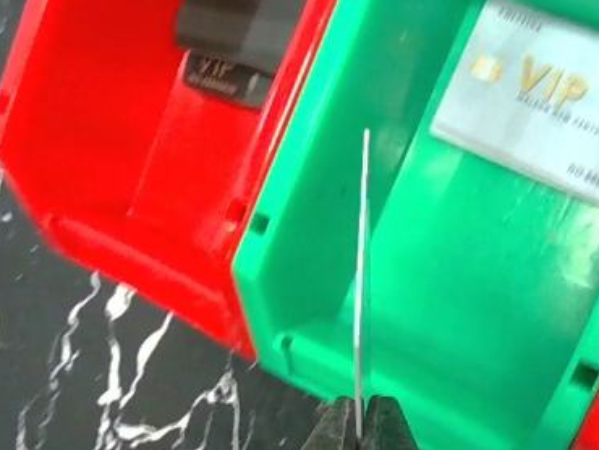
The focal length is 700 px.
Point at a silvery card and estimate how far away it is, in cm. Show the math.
Position in the image: (562, 102)
Edge pixels: (534, 177), (595, 32)
Apparent size = √((595 − 534)² + (177 − 32)²) = 157 px
Physical size ≈ 5.7 cm
Distance from the camera = focal length × physical size / apparent size = 700 × 5.7 / 157 = 25.4 cm
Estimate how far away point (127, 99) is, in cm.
30.5
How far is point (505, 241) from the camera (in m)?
0.277
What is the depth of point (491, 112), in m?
0.273
